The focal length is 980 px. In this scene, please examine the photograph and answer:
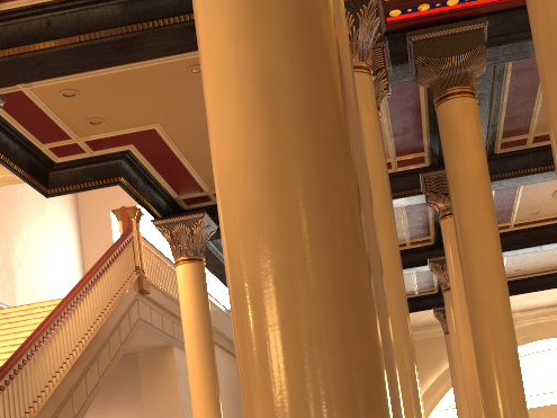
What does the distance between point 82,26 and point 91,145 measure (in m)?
2.73

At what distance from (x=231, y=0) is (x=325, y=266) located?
689 mm

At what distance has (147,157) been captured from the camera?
36.0 feet

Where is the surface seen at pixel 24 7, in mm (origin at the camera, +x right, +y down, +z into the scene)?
(-1907, -1470, 7882)

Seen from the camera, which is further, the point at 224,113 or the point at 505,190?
the point at 505,190

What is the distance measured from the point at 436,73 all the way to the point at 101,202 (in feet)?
62.7

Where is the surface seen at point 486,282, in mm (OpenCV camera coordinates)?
(1676, 576, 7753)

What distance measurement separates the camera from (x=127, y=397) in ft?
60.2

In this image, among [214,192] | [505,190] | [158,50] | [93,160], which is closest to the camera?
[158,50]

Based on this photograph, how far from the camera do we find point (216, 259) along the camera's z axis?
1399cm

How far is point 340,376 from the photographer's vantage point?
2.16 metres

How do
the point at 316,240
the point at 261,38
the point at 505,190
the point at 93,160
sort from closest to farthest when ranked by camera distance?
the point at 316,240
the point at 261,38
the point at 93,160
the point at 505,190

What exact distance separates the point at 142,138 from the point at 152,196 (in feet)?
4.76

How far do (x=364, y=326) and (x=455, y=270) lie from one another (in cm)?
927

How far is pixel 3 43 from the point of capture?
7985 millimetres

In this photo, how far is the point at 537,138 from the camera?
39.0ft

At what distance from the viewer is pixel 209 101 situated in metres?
2.47

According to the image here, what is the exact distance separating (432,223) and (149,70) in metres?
6.71

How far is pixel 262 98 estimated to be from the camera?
2359mm

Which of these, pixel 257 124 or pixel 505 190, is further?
pixel 505 190

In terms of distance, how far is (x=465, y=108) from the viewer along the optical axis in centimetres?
822

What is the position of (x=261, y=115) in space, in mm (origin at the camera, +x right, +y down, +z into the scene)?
(-39, -211, 2349)

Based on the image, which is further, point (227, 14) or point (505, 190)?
point (505, 190)
